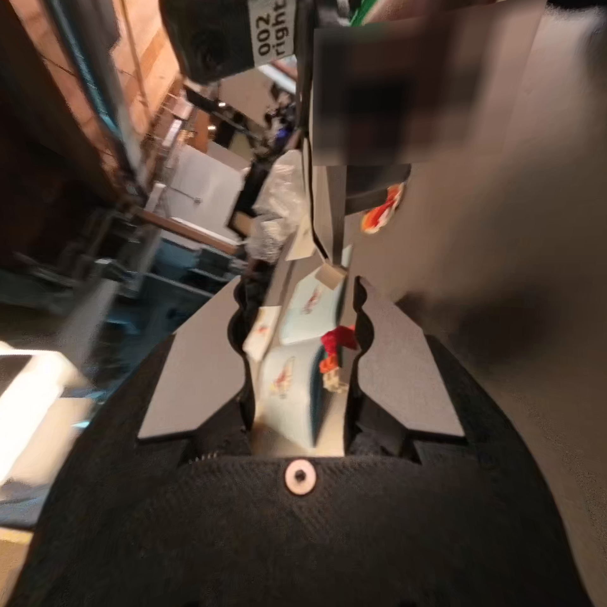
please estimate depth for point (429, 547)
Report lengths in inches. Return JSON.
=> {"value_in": 1.6}
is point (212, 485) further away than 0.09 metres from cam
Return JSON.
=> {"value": false}
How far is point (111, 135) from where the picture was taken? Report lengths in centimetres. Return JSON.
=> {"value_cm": 327.6}
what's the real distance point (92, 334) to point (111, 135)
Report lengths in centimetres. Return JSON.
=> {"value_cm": 301.2}
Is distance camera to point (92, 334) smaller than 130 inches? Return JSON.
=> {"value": false}
